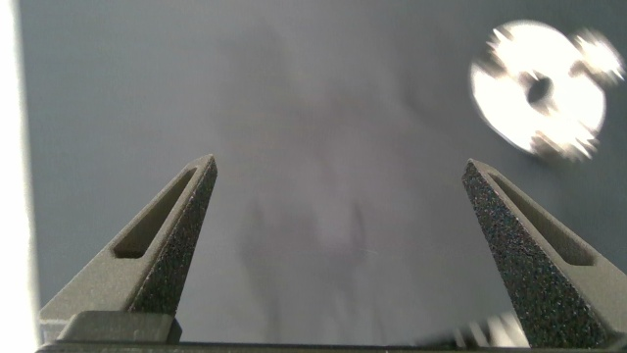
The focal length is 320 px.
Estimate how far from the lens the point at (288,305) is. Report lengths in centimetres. around 33.4 centimetres
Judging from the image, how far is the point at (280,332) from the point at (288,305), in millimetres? around 29 millimetres
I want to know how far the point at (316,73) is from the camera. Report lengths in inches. around 13.9 inches
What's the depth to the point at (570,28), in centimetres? around 38.0 centimetres
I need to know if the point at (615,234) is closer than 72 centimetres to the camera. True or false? true
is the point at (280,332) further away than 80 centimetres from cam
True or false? false
